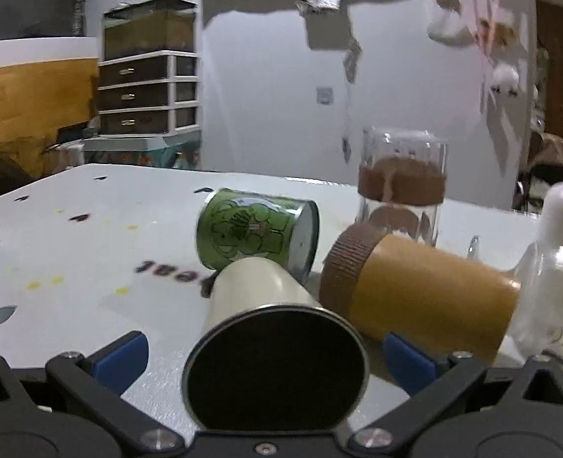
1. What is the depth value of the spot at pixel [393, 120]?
107.4 centimeters
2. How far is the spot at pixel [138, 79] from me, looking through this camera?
108.7 centimeters
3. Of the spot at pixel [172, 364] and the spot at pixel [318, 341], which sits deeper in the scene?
the spot at pixel [172, 364]
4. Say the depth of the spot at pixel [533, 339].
21.1 centimeters
